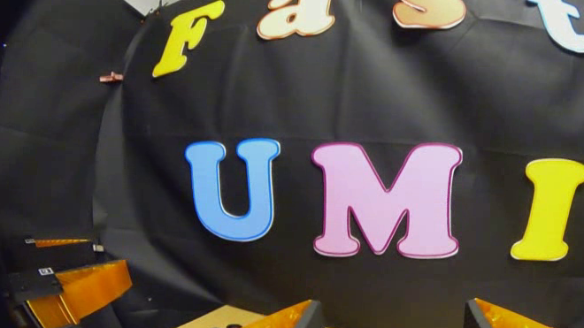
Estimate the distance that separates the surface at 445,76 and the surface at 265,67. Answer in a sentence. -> That's roughly 18.9 inches.
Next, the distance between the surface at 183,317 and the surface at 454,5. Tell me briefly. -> About 57.6 inches.
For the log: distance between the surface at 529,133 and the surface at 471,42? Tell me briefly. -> Best guess: 11.6 inches.
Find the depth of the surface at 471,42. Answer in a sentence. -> I'd say 21.3 inches.
